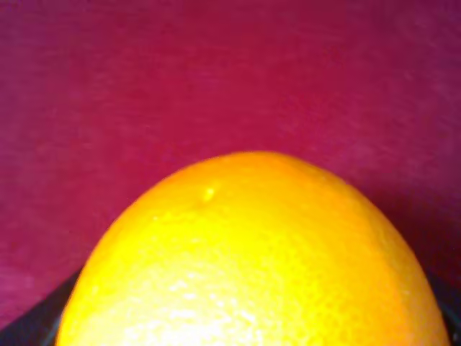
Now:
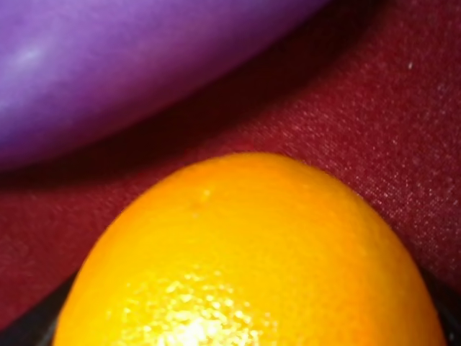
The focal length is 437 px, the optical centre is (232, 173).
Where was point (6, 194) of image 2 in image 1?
out of view
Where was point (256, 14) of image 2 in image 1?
out of view
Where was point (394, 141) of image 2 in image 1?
out of view
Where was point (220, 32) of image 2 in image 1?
out of view
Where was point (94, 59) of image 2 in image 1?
out of view
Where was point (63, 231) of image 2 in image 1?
out of view
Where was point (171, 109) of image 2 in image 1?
out of view
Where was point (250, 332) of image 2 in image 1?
moved
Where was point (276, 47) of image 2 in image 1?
out of view
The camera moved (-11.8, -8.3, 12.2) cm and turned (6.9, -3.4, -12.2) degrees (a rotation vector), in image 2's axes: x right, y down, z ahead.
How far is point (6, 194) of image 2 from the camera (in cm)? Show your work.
In image 1: out of view, so can't triangulate
Depth ≈ 14.5 cm
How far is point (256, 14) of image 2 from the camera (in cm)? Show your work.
In image 1: out of view, so can't triangulate
Depth ≈ 9.2 cm
